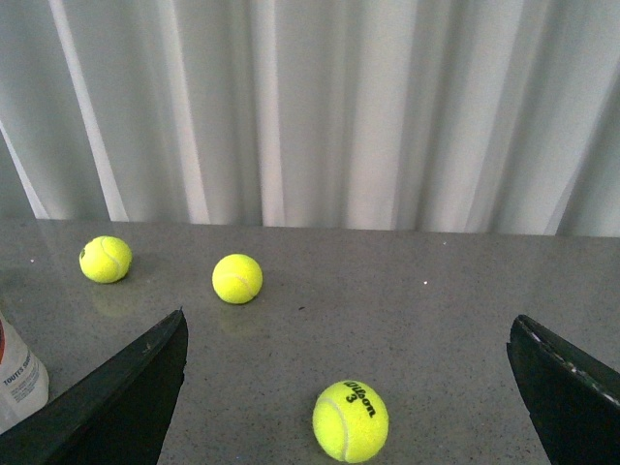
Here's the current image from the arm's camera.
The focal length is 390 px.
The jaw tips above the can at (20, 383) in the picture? yes
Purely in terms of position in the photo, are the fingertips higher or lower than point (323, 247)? lower
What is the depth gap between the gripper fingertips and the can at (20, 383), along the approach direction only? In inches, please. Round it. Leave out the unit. 6
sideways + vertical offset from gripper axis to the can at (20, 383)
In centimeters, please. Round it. left 27, down 22
